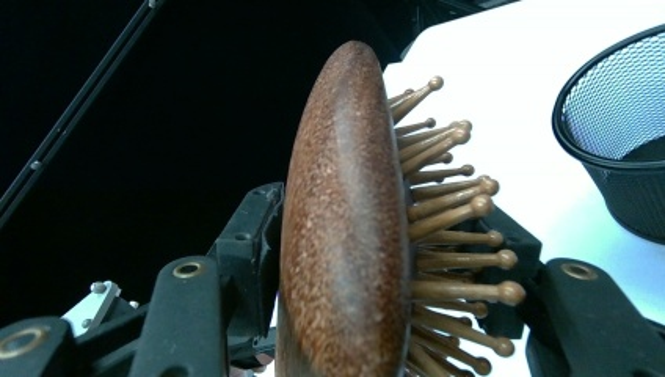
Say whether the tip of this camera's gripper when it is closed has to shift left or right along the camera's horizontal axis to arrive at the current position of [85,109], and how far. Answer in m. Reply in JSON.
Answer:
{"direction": "left", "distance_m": 0.692}

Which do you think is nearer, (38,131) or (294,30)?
(38,131)

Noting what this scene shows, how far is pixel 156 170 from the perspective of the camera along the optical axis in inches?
42.37

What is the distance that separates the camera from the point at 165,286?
0.064 meters

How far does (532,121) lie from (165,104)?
103.1 centimetres

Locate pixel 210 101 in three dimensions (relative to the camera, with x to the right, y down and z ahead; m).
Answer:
(-0.402, -0.287, 1.129)

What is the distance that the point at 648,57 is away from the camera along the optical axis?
190 mm

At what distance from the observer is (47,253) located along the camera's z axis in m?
0.958

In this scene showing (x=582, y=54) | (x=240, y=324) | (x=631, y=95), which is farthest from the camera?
(x=582, y=54)

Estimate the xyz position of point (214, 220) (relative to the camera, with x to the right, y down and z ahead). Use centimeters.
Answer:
(-42.3, 11.8, 122.3)

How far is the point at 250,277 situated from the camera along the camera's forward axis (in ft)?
0.243

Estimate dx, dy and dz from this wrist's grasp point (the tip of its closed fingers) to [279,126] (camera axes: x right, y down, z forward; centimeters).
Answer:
(-20.5, -23.9, 117.9)

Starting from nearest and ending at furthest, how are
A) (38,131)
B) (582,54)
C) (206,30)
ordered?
(582,54) < (38,131) < (206,30)

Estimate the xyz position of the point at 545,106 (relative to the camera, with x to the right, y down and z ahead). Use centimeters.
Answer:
(20.4, -7.8, 32.4)

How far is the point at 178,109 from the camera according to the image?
1.074 m

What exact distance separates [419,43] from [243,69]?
2.493 ft

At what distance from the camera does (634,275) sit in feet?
0.700

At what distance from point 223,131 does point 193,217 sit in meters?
0.315

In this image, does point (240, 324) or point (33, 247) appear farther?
point (33, 247)

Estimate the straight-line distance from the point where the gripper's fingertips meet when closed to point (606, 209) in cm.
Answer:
22.9

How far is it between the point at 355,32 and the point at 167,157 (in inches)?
35.74

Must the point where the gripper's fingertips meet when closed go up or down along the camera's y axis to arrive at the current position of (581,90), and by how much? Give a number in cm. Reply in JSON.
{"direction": "up", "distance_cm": 6.5}

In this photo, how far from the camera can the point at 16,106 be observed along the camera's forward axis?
33.79 inches

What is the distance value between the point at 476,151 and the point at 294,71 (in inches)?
41.71

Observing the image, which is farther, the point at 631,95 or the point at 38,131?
the point at 38,131

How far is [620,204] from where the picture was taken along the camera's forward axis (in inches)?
8.08

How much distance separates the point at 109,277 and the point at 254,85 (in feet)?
2.569
